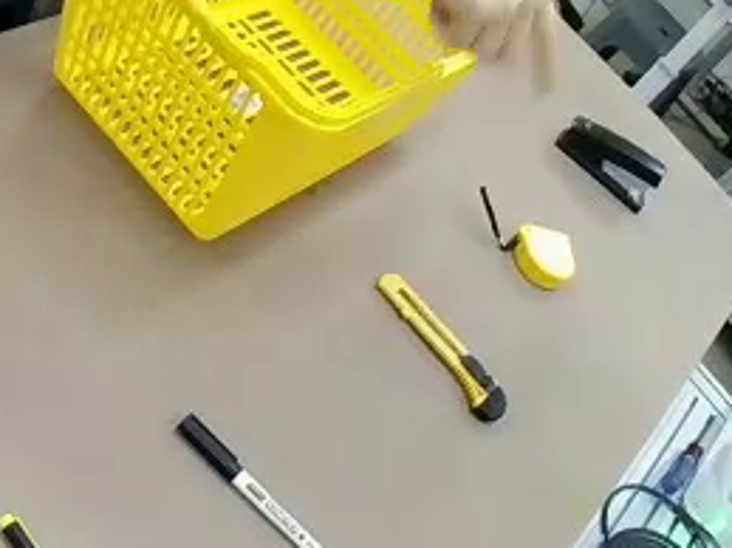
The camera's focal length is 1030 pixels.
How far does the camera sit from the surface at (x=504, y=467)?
The depth is 30.8 inches.
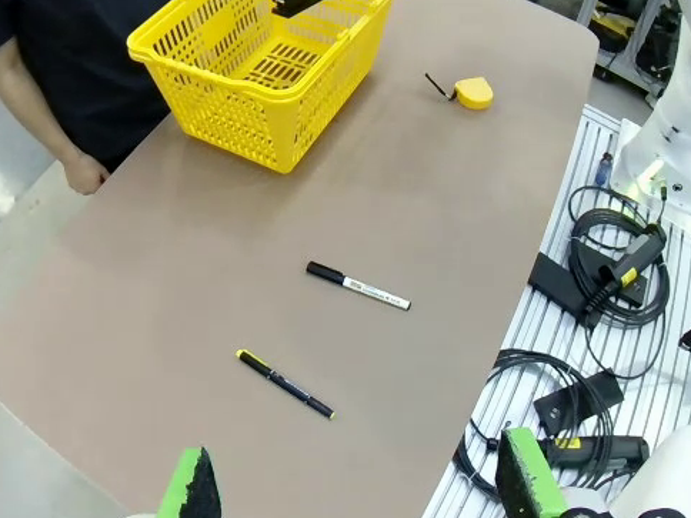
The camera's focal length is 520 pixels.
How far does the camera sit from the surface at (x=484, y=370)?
The depth is 23.5 inches.
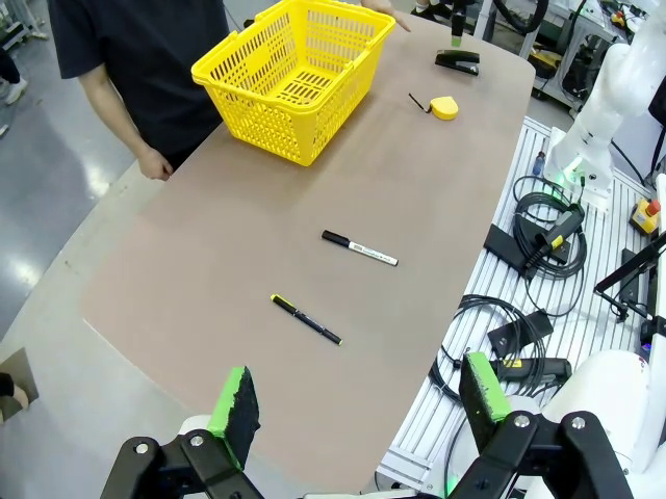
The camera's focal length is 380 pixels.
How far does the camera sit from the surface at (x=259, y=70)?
The depth is 28.5 inches.
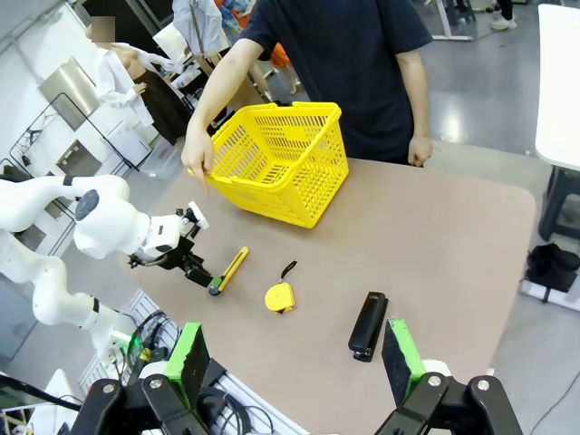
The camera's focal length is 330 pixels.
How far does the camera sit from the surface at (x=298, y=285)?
The depth is 26.8 inches.
